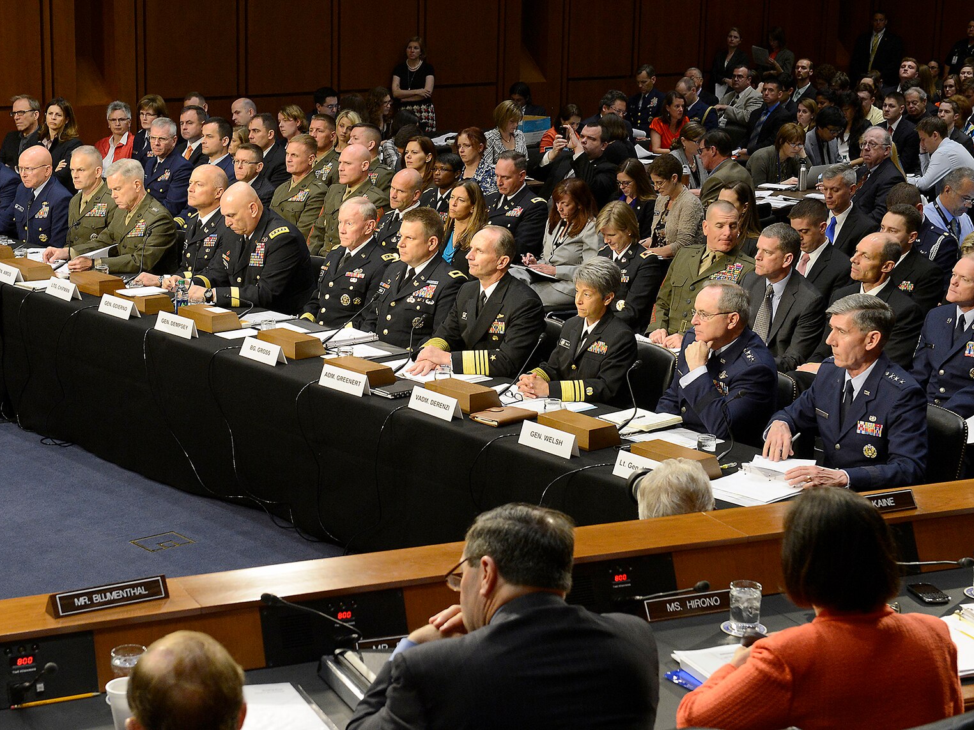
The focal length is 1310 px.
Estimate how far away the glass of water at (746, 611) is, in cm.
263.7
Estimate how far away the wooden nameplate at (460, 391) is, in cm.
437.5
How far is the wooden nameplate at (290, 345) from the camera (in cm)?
506.8
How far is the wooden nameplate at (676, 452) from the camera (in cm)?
371.9
